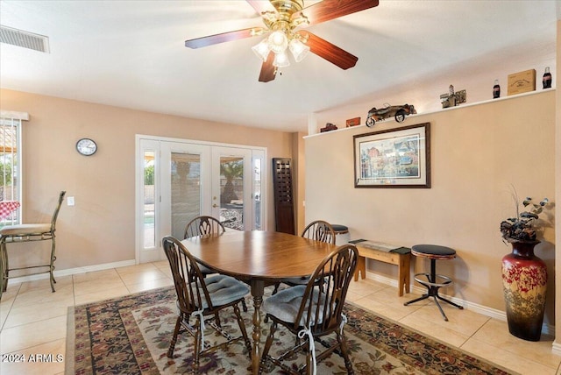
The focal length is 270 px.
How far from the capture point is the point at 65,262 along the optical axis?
3826mm

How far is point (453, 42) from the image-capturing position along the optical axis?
2.36 m

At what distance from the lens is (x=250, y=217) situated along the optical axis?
5672 mm

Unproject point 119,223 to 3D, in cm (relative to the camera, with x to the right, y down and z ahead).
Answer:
(-254, 57, 425)

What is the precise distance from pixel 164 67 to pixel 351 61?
6.36 ft

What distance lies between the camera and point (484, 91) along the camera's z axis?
3105 millimetres

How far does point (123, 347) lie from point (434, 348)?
2446 mm

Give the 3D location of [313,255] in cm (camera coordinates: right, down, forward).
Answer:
(25, 51, 201)

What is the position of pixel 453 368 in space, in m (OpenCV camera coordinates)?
(1.22, 1.27, 1.89)

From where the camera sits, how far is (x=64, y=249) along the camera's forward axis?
12.5ft

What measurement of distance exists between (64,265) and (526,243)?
5.39 m

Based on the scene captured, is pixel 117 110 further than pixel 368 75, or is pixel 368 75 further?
pixel 117 110

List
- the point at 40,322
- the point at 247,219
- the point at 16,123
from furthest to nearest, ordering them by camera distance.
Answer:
the point at 247,219, the point at 16,123, the point at 40,322

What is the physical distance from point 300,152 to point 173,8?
179 inches

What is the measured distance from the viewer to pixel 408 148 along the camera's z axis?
3.32 metres

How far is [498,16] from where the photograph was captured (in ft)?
6.53

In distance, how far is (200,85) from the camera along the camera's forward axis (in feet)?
10.8

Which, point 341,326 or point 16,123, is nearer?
point 341,326

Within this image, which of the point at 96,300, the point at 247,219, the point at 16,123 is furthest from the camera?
the point at 247,219

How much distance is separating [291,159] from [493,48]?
169 inches

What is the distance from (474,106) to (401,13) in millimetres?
1461

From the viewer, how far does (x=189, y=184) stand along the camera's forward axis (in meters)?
4.91

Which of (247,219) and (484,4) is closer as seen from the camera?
(484,4)
